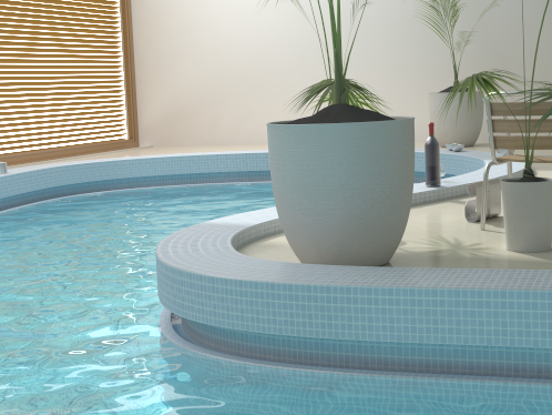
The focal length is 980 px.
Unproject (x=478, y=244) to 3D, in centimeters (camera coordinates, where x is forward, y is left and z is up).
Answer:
(475, -98, -18)

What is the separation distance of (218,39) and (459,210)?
815 cm

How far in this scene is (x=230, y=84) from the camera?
1361 cm

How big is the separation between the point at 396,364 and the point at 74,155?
9.71 metres

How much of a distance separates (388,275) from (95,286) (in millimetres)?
2308

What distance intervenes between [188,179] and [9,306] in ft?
19.8

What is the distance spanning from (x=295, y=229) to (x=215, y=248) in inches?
18.8

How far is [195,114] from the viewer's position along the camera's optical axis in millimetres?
13877

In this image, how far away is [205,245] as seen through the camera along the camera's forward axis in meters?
4.62

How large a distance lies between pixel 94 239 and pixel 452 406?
4522 mm

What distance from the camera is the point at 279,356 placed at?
3863 millimetres

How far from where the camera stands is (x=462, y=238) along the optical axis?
497 centimetres

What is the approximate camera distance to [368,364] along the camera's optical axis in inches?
145

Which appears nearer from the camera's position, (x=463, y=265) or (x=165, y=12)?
(x=463, y=265)

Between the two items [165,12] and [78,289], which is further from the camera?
[165,12]

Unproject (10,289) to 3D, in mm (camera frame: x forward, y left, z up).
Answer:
(5571, 1477, -452)

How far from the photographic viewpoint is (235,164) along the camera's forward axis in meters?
11.0

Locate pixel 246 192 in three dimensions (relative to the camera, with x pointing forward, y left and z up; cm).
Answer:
(999, 29, 15)

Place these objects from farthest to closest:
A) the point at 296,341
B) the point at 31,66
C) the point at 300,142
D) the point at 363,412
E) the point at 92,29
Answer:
the point at 92,29, the point at 31,66, the point at 300,142, the point at 296,341, the point at 363,412

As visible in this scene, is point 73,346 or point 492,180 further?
point 492,180

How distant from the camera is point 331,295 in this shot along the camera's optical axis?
3609 millimetres

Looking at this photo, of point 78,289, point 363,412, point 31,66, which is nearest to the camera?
point 363,412

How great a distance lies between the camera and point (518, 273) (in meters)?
3.62
